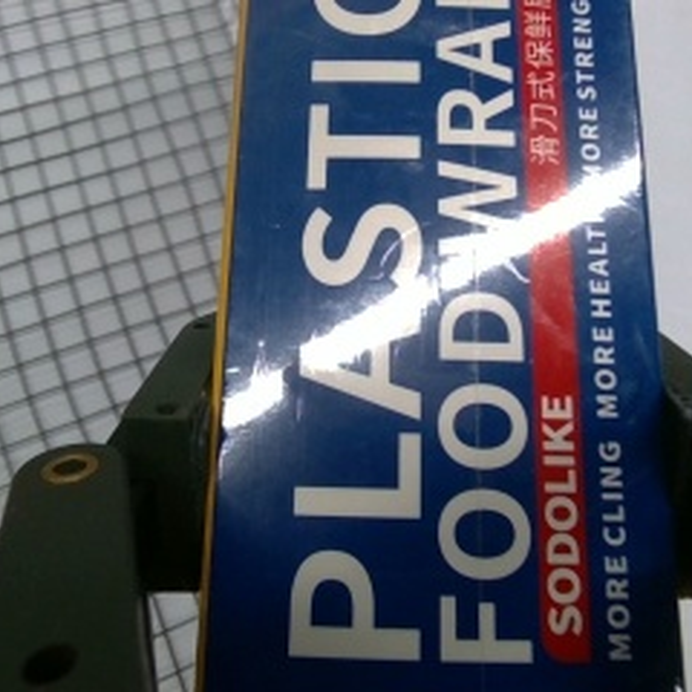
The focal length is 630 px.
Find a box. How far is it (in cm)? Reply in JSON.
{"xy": [439, 526], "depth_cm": 7.5}
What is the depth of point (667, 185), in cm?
28.5
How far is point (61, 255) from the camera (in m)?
0.244
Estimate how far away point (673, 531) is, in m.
0.074
